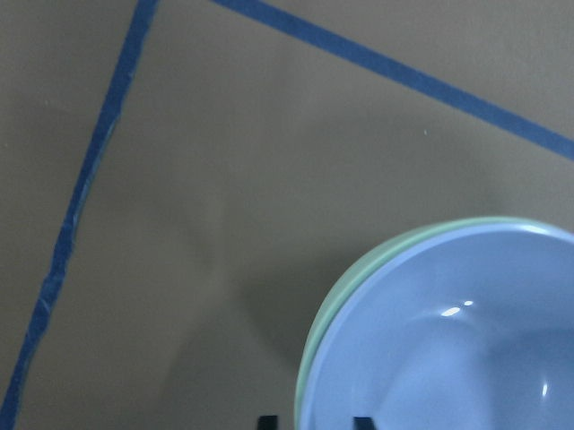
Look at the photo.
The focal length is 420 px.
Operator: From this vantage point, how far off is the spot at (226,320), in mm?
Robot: Its depth is about 223 mm.
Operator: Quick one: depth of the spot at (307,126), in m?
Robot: That's 0.214 m.
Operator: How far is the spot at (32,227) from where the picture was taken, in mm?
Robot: It's about 210 mm away.
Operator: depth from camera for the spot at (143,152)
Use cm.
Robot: Around 21.0 cm.
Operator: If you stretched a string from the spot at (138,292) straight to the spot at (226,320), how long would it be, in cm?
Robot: Around 4.8 cm, point to point.
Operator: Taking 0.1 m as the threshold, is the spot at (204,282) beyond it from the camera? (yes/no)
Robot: Yes.
